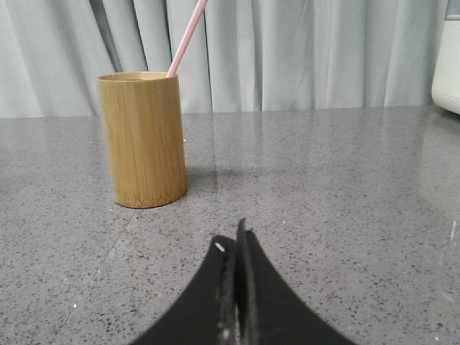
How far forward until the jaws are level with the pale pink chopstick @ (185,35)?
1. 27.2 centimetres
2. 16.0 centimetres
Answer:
1
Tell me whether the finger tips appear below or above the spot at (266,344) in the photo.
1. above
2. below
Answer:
1
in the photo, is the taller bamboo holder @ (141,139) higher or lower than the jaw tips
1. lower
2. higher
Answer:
2
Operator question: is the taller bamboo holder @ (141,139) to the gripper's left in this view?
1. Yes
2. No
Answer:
1
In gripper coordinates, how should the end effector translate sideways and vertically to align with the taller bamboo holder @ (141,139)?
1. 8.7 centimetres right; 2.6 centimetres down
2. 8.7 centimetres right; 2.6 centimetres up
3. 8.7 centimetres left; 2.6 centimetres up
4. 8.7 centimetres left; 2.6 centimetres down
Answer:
4
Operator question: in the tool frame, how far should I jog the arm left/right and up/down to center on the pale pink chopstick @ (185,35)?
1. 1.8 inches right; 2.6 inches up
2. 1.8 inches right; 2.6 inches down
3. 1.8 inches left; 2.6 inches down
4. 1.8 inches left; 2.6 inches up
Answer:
4
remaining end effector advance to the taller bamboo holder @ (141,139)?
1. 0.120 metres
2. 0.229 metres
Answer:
2
